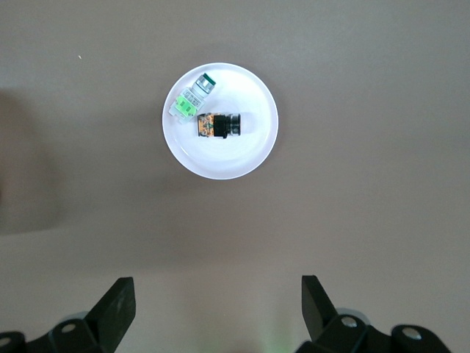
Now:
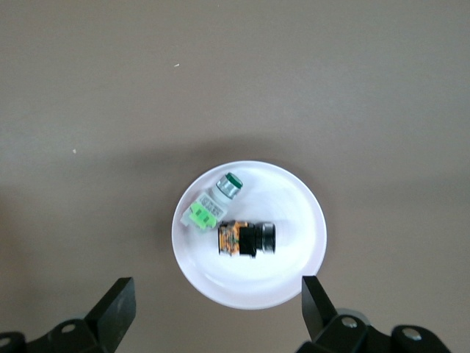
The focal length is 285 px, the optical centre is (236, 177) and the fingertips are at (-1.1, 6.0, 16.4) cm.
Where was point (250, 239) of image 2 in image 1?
[221, 124]
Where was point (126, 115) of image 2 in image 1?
[121, 26]
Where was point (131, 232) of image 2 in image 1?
[131, 122]
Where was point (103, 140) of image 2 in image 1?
[103, 47]
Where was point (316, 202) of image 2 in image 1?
[271, 97]
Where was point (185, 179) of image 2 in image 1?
[171, 79]
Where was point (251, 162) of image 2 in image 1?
[223, 64]
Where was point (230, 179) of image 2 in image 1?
[206, 78]
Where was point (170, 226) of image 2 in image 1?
[161, 116]
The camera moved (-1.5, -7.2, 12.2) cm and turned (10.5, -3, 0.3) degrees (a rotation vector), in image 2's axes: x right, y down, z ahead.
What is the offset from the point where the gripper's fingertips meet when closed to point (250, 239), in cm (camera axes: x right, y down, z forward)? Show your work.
Same point in image 1: (221, 124)
Lens distortion: small
With the camera's turn undone = (221, 124) rotated by (-10.5, 3, -0.3) degrees = (236, 177)
Shift in y = 177 - 239 = -62 px
Pixels from centre = 177 - 177 = 0 px
Depth = (focal length · move down - pixels from centre · move ahead) / shift = (285 · (-7.2) - 0 · 12.2) / (-62) = (-2052 - 0) / (-62) = -2052 / (-62) = 33.1 cm
Right of the camera = (x - centre x) · depth / focal length = (250 - 236) · 33.1 / 285 = 1.6 cm
Down from the camera = (y - centre y) · depth / focal length = (239 - 177) · 33.1 / 285 = 7.2 cm
From the fingertips = (right, down, depth) - fingertips = (1.6, 7.2, 33.1) - (-1.1, 6.0, 16.4) = (2.7, 1.2, 16.7) cm
Would closing now pinch that exact spot? no
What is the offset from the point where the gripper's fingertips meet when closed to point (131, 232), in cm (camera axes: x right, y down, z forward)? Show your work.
Same point in image 1: (131, 122)
Lens distortion: small
With the camera's turn undone = (131, 122) rotated by (-10.5, 3, -0.3) degrees = (149, 176)
Shift in y = 176 - 232 = -56 px
Pixels from centre = 176 - 177 = -1 px
Depth = (focal length · move down - pixels from centre · move ahead) / shift = (285 · (-7.2) - (-1) · 12.2) / (-56) = (-2052 - (-12.2)) / (-56) = -2039.8 / (-56) = 36.4 cm
Right of the camera = (x - centre x) · depth / focal length = (131 - 236) · 36.4 / 285 = -13.4 cm
Down from the camera = (y - centre y) · depth / focal length = (232 - 177) · 36.4 / 285 = 7.0 cm
From the fingertips = (right, down, depth) - fingertips = (-13.4, 7.0, 36.4) - (-1.1, 6.0, 16.4) = (-12.3, 1.0, 20.0) cm
Would closing now pinch that exact spot? no
